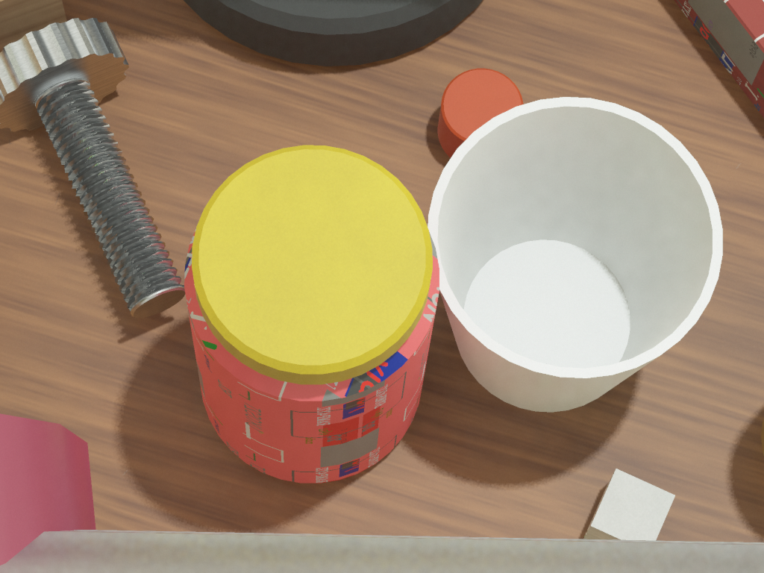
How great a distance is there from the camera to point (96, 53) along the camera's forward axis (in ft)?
2.532

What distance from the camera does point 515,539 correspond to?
561mm

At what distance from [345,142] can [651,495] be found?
0.160 metres

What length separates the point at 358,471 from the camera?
2.518 feet

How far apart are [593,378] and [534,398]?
0.192ft

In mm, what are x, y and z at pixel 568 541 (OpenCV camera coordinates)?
(43, 59, 550)

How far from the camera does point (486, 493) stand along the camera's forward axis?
0.775m

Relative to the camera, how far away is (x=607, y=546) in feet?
1.782

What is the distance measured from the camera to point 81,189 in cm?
77.2

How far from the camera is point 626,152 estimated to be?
0.733 metres

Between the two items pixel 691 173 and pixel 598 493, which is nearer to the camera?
pixel 691 173

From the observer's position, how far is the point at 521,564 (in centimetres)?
53.9

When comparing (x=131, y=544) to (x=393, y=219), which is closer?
(x=131, y=544)

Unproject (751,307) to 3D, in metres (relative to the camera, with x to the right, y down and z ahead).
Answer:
(0.123, 0.007, 0.796)

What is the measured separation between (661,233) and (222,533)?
0.729ft

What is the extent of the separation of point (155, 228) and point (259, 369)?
0.413 feet

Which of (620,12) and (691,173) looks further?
(620,12)

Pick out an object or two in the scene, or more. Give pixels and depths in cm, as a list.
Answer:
- jar [311, 311]: 65.5 cm
- cube [630, 509]: 75.4 cm
